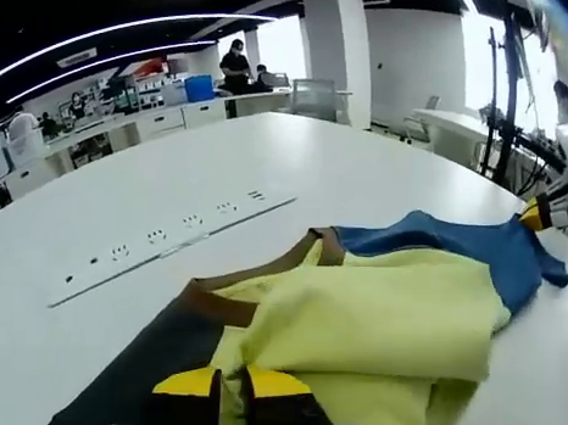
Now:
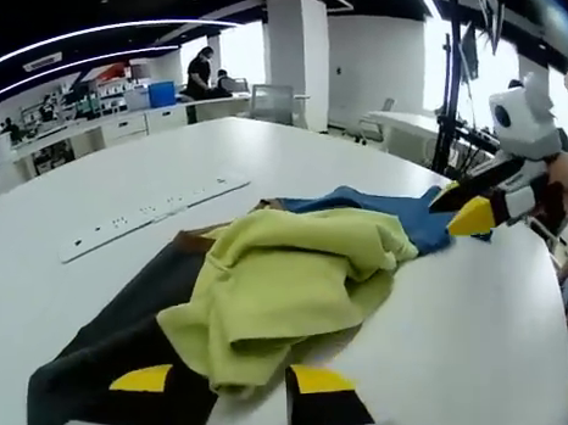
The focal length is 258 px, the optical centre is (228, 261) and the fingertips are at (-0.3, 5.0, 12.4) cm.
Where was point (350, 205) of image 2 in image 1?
[427, 243]
